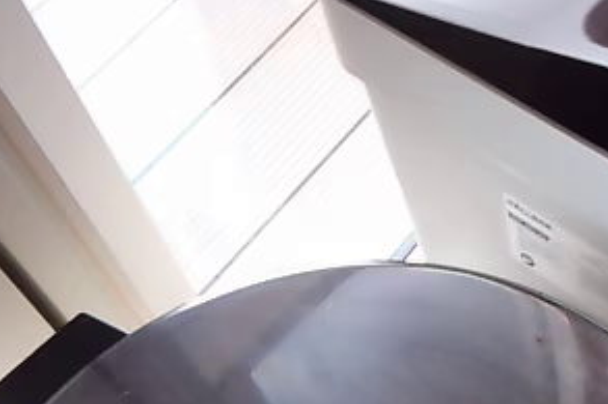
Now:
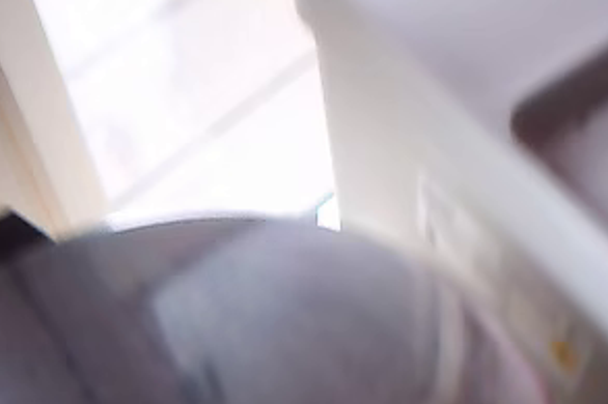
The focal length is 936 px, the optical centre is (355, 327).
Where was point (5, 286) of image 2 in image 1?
[90, 381]
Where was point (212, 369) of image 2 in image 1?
out of view
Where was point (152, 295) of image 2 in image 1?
[243, 367]
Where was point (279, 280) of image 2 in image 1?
[371, 330]
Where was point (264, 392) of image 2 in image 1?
out of view
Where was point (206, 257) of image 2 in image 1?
[292, 319]
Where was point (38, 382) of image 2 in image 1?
out of view
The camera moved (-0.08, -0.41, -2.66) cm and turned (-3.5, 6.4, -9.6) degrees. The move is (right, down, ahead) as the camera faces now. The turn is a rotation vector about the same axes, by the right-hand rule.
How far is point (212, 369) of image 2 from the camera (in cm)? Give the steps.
Match in image 1: out of view, so can't triangulate
Depth ≈ 36.7 cm
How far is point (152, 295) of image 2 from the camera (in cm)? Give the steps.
Match in image 1: (243, 367)
Lens distortion: small
With the camera's turn undone = (243, 367) rotated by (3.5, -6.4, 9.6) degrees = (135, 282)
Parallax in x = 135 − 152 = -17 px
Pixels from centre = 135 − 355 = -220 px
Depth = (focal length × move right − pixels from centre × move ahead) / parallax = (936 × (-0.08) − (-220) × (-2.66)) / (-17) = (-74.88 − 585.2) / (-17) = -660.08 / (-17) = 38.8 cm
